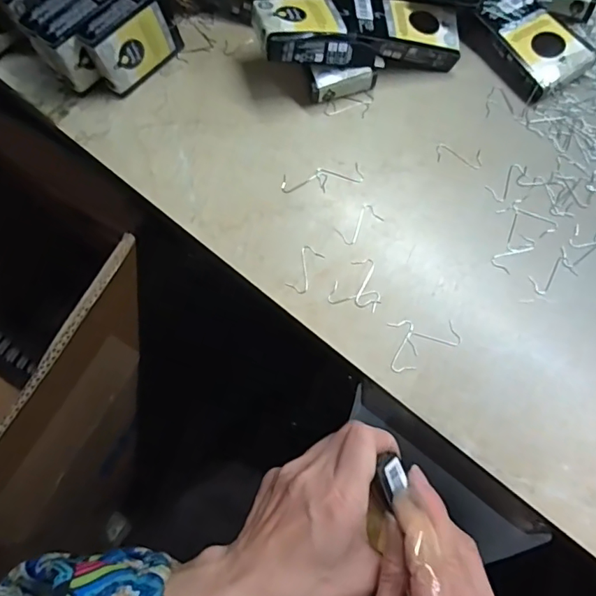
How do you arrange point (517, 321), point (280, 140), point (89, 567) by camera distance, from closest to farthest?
point (89, 567) → point (517, 321) → point (280, 140)

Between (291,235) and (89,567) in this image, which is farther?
(291,235)

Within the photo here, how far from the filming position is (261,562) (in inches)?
11.10

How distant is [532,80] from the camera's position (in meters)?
0.39

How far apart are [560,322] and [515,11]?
259 mm

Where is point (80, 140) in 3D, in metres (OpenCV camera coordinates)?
(-0.173, -0.126, 0.399)

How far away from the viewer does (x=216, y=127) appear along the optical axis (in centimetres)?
40.5

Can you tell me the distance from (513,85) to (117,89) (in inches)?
12.70

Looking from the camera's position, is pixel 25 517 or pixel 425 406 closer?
pixel 425 406

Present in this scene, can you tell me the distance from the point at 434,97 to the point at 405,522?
31.9 centimetres

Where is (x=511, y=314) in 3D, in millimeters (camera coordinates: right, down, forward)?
(150, 11, 351)

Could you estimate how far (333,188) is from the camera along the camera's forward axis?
385 millimetres

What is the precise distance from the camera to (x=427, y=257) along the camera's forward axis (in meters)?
0.36

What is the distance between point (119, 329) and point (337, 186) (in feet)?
0.80

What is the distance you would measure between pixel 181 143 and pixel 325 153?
11.5 cm

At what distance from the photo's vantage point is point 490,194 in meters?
0.38

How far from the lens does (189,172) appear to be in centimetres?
39.3

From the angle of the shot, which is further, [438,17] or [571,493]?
[438,17]

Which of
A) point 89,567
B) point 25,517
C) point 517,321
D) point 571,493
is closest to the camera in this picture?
point 89,567

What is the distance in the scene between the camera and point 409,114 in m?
0.40

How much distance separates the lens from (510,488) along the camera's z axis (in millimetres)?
321

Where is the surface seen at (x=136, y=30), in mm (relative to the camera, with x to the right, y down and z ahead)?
(-124, -205, 380)

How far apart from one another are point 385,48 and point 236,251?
199 mm
